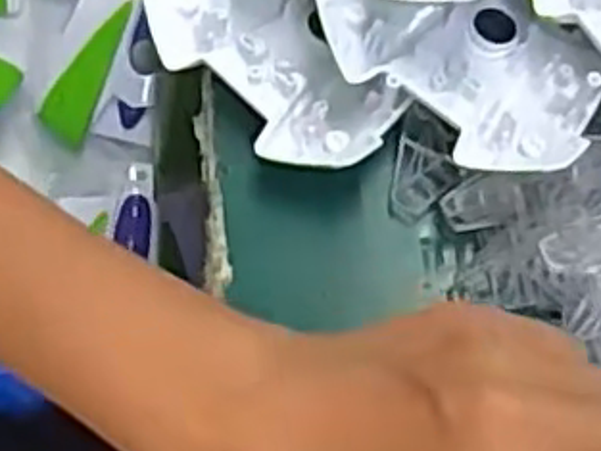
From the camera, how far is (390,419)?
27.8 cm

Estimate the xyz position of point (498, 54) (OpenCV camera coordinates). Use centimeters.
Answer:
(6.9, -6.0, 37.7)

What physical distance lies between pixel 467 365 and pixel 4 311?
0.423ft

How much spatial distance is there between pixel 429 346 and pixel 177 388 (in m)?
0.068

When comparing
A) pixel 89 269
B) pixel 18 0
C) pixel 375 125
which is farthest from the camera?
pixel 18 0

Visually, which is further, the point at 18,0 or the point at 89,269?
the point at 18,0

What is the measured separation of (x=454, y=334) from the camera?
11.49 inches

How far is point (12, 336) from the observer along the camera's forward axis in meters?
0.311

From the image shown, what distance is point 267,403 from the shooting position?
288 millimetres

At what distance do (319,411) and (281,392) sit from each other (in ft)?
0.040

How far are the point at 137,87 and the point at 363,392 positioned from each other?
0.333 m

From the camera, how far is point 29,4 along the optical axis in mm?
619

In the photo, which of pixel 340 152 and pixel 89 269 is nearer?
pixel 89 269

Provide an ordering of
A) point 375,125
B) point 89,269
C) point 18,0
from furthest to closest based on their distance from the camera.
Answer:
1. point 18,0
2. point 375,125
3. point 89,269

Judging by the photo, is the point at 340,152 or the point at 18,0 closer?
the point at 340,152

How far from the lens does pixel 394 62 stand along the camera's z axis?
36.2 cm

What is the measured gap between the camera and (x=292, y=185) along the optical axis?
39.3cm

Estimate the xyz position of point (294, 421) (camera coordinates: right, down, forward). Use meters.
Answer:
(-0.001, 0.051, 0.284)

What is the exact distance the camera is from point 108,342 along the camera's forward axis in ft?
0.981

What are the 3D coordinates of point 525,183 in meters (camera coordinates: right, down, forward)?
(0.072, -0.014, 0.345)

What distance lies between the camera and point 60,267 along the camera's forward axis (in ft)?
1.016

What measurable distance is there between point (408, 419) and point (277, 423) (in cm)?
3.4

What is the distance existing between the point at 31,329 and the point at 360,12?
0.490ft
